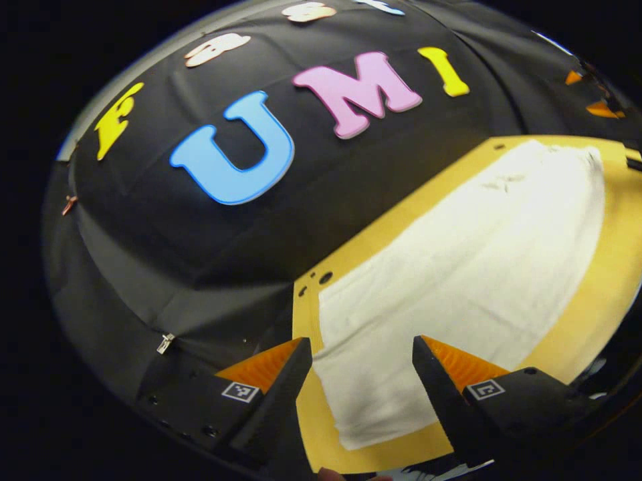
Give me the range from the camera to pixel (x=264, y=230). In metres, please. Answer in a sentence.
Relative to the camera, pixel (x=264, y=230) sits at a depth of 0.695 metres.

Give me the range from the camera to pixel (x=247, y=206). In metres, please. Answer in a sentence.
Relative to the camera, pixel (x=247, y=206) sits at a depth of 0.646 metres.

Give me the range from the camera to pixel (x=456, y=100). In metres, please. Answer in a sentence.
Relative to the camera, pixel (x=456, y=100) sits at a depth of 0.544 metres.

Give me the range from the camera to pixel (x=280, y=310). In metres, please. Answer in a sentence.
Relative to the camera, pixel (x=280, y=310) sits at a depth of 0.816 metres.

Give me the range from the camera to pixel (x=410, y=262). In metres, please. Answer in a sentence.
Relative to the camera, pixel (x=410, y=262) sits at a depth of 0.459 metres.

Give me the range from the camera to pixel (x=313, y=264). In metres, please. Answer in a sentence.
Relative to the camera, pixel (x=313, y=264) sits at a depth of 0.813 metres.

